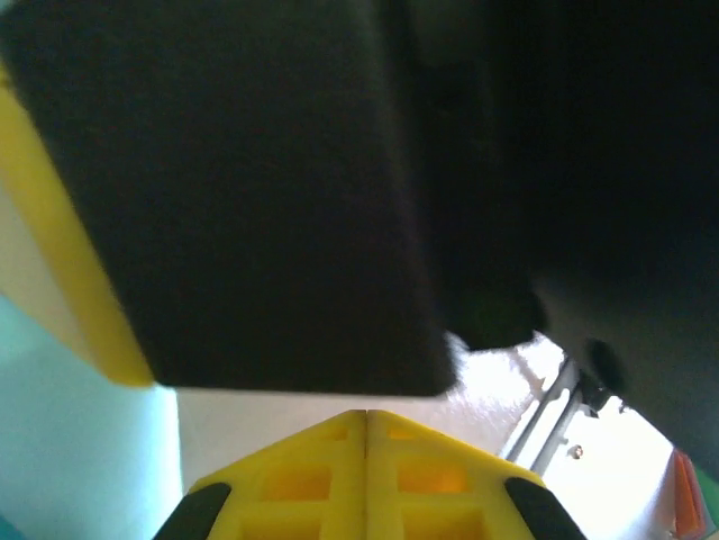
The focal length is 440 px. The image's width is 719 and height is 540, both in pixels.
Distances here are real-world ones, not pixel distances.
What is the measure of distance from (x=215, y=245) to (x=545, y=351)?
23.6 cm

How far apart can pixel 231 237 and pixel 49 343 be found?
0.193 ft

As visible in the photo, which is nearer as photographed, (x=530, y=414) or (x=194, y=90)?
(x=194, y=90)

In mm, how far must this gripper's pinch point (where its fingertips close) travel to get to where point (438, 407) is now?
84

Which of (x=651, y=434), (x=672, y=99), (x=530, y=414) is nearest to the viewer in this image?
(x=672, y=99)

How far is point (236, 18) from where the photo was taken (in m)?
0.035

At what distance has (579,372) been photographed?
0.943ft

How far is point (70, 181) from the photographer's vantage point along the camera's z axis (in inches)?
1.53

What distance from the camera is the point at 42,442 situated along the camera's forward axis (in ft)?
0.258

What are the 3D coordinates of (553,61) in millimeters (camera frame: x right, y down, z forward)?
(19, -21, 43)

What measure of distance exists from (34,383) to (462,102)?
0.083 metres

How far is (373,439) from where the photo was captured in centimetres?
7.6

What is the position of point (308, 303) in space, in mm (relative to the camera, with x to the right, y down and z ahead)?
(-5, 3, 44)

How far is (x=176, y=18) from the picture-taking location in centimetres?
3.4

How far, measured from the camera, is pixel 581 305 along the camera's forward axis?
0.051 meters

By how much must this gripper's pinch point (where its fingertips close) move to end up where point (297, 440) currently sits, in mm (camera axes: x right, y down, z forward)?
(-13, -5, -16)

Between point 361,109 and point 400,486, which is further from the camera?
point 400,486

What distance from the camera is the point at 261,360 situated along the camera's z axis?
46mm

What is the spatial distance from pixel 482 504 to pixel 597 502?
36.9 cm

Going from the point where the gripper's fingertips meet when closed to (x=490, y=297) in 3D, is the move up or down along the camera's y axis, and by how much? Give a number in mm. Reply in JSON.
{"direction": "up", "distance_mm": 31}

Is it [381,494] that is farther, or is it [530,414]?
[530,414]

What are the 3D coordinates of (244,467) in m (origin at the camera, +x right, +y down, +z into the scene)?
(-0.018, 0.031, 0.069)

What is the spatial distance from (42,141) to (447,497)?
6.2 cm

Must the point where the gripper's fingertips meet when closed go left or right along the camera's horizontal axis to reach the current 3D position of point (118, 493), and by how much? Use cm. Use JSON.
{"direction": "left", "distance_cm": 5.1}

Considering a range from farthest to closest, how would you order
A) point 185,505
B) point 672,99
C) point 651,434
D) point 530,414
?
point 651,434 → point 530,414 → point 185,505 → point 672,99

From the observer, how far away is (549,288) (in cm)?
5.5

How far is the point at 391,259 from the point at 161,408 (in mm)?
75
